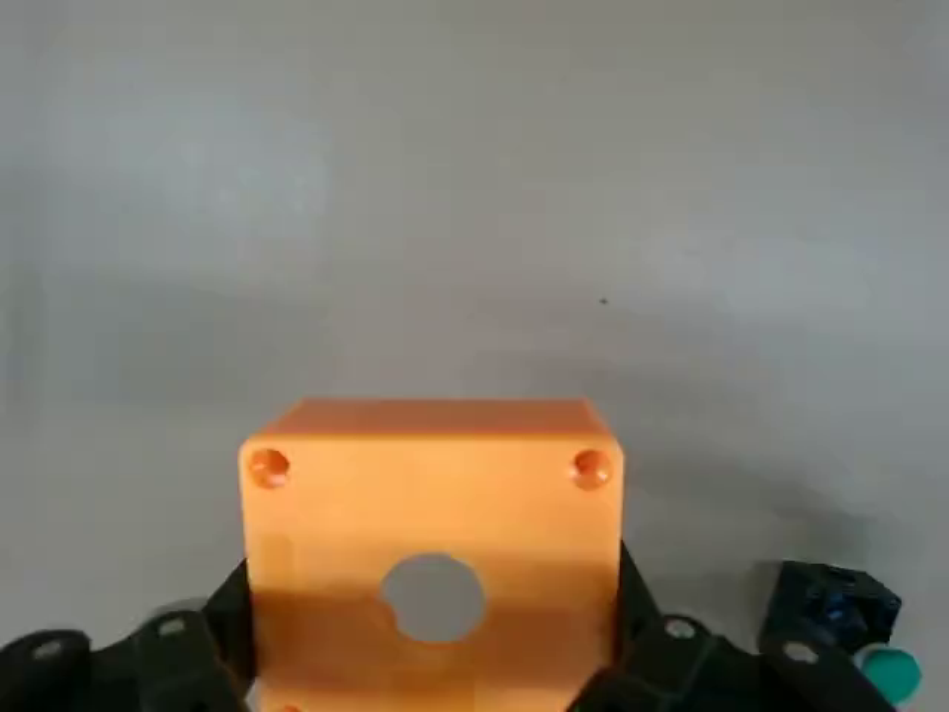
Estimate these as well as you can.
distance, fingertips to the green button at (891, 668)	14.2 in
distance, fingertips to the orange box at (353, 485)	2.0 in
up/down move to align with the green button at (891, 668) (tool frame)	down 6.4 in
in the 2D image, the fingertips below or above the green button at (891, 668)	above
